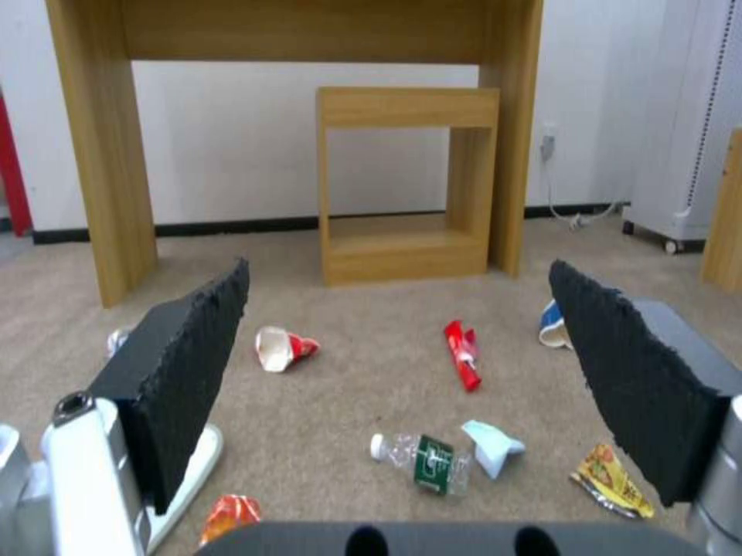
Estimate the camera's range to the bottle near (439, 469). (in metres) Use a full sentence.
The camera sees the bottle near (439, 469) at a depth of 0.576 metres.
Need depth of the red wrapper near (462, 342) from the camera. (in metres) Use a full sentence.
The z-distance from the camera to the red wrapper near (462, 342) is 0.902 metres.
